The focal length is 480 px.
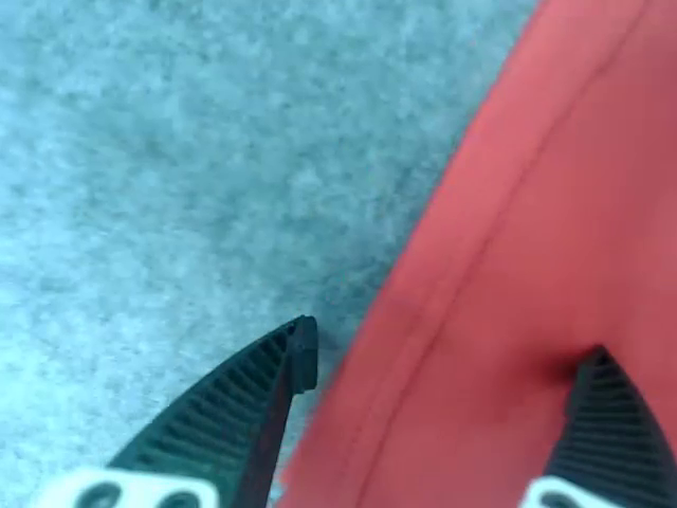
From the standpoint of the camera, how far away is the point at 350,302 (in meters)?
0.119

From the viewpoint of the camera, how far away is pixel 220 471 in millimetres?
79

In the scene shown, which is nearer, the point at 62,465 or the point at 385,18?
the point at 385,18

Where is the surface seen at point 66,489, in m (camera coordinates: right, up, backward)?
(-0.041, -0.034, -0.069)

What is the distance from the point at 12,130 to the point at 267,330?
0.274 ft

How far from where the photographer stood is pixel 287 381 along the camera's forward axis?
10.7cm

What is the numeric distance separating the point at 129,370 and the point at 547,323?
108 mm

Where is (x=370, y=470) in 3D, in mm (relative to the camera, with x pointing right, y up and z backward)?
(6, -55, -123)

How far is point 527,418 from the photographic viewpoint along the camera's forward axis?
11.6 cm

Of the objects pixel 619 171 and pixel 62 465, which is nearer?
pixel 619 171

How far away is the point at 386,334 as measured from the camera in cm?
11.6

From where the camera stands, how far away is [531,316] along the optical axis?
4.38 inches

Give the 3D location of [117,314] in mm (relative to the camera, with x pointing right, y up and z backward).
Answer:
(-61, -16, -127)

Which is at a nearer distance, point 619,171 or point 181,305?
point 619,171

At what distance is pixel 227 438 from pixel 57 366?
2.90 inches

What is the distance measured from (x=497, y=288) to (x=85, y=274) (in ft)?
0.346

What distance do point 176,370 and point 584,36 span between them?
126 mm

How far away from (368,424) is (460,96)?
0.270ft

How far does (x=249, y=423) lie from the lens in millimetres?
90

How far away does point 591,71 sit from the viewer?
101 mm

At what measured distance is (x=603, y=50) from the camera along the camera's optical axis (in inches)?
3.96
